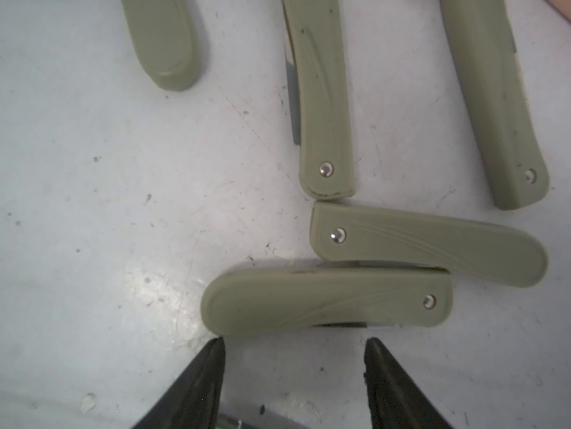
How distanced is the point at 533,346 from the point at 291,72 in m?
0.157

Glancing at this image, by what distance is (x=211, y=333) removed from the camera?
0.098m

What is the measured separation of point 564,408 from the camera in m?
0.106

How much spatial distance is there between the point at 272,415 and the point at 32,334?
97mm

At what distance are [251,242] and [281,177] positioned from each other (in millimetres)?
28

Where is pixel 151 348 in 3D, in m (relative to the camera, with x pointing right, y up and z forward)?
(-0.053, -0.049, 0.097)

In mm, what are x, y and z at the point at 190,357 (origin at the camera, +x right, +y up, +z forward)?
(-38, -53, 98)

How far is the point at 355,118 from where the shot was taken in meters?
0.101

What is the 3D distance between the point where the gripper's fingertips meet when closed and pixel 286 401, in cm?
2.2

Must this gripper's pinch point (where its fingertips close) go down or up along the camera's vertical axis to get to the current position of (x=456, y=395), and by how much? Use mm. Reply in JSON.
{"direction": "down", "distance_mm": 24}

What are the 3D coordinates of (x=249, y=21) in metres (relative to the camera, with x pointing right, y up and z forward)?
(-0.015, 0.074, 0.100)

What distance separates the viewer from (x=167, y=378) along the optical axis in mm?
97

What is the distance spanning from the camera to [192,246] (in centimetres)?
9.8

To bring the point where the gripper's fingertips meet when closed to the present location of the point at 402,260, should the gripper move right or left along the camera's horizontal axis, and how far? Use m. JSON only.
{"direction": "right", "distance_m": 0.043}

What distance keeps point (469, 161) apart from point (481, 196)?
0.015 metres

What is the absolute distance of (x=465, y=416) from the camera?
0.339 ft

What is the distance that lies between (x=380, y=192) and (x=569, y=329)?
108mm

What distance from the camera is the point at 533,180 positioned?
0.097m

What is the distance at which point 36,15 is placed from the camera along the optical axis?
0.095 meters

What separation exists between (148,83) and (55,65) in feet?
0.114

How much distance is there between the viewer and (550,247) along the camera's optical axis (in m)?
0.106

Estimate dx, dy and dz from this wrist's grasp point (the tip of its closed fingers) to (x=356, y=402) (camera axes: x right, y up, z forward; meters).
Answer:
(0.026, -0.024, 0.005)
